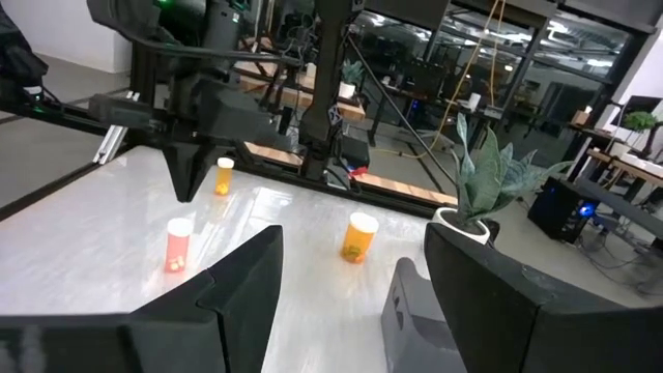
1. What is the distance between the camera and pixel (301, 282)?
44.7cm.
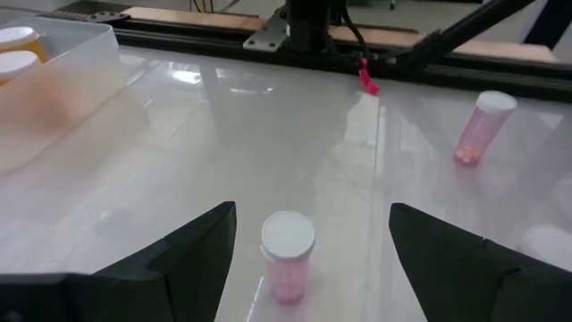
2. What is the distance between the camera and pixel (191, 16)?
51.2cm.
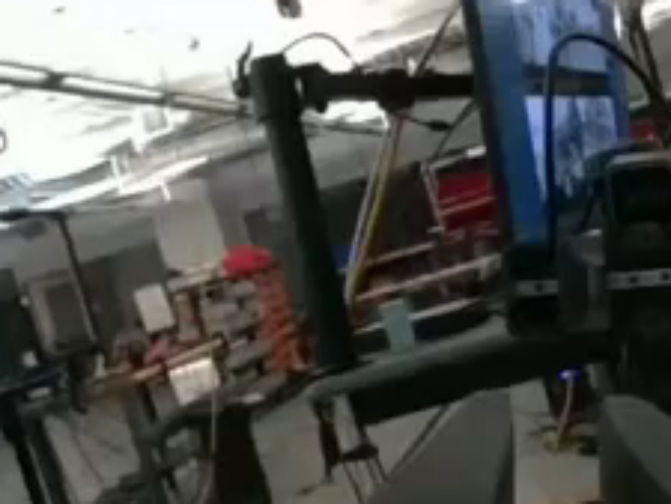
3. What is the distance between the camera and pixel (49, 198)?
475.9cm.
